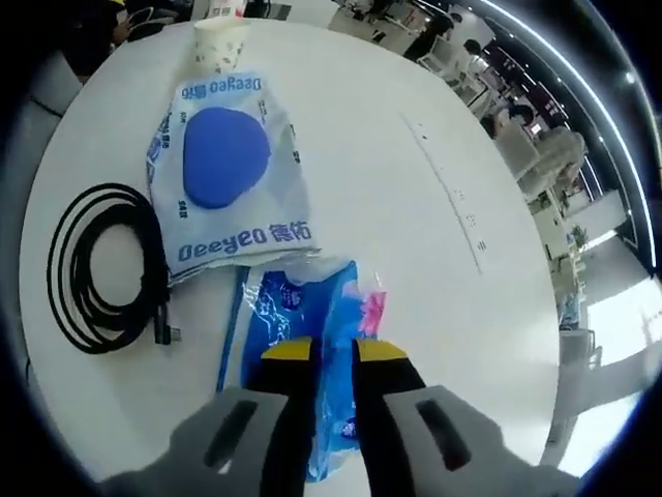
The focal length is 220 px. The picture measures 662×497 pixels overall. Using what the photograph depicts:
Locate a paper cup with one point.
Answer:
(220,39)

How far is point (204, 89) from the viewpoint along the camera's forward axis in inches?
6.27

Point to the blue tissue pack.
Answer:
(310,311)

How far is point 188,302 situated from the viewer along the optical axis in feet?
0.398

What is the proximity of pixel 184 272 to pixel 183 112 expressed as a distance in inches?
6.32

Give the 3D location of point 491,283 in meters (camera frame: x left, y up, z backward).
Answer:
(-0.243, -0.060, -0.269)

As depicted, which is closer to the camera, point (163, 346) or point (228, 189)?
point (163, 346)

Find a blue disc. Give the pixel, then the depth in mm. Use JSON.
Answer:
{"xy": [228, 181], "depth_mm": 150}

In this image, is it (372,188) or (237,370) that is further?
(372,188)

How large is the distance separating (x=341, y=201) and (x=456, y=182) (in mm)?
238

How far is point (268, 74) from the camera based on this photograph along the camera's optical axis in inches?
9.33

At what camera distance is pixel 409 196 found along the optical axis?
0.810ft

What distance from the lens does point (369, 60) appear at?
0.407 m

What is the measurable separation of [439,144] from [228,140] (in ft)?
1.171

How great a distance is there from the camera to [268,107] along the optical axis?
19.2 centimetres

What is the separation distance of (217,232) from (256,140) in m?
0.094

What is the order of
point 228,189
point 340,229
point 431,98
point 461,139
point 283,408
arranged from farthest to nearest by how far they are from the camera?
1. point 431,98
2. point 461,139
3. point 340,229
4. point 228,189
5. point 283,408

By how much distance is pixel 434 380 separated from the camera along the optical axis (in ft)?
0.572

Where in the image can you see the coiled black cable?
(98, 264)

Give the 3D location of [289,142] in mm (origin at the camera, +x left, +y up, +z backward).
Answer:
(42, 95, -186)

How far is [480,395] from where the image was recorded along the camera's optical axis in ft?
0.629
